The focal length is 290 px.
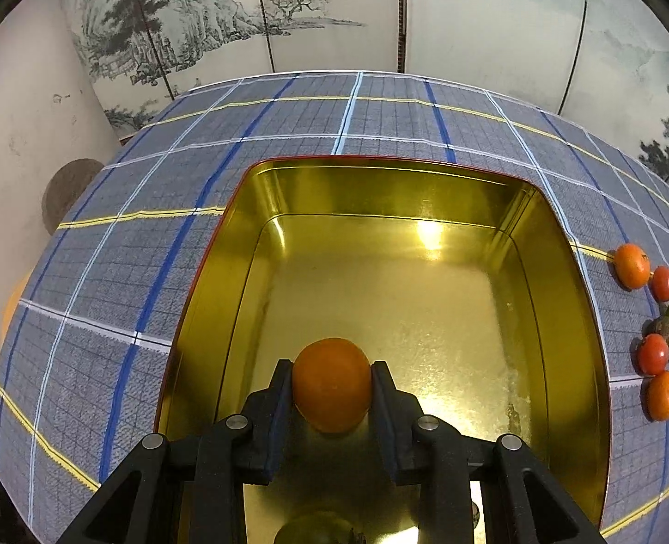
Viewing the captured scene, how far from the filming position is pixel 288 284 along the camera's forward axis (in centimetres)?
15.9

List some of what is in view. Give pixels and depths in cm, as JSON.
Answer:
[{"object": "gold-lined rectangular toffee tin", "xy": [556, 240], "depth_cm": 11.7}, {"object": "smooth round orange fruit", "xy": [331, 385], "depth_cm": 9.7}]

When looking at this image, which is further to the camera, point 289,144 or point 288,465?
point 289,144

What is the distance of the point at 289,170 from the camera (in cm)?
15.4

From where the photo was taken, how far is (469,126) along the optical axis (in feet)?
0.867

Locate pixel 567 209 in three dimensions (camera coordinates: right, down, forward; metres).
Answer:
(0.213, -0.062, 0.191)

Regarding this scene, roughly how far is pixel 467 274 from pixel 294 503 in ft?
0.508

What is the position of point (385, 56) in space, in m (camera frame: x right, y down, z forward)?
(0.140, -0.592, 0.603)

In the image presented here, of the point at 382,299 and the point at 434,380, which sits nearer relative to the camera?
the point at 434,380

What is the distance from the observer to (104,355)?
13.8cm

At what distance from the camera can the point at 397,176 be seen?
15.2 cm

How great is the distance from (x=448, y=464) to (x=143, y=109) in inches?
60.57

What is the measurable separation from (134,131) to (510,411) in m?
1.679

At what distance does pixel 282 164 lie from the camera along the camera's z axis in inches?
5.91

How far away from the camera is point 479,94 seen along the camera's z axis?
335 millimetres

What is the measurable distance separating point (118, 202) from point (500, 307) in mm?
349

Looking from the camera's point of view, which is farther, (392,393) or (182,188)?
(182,188)

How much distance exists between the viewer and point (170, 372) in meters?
0.085
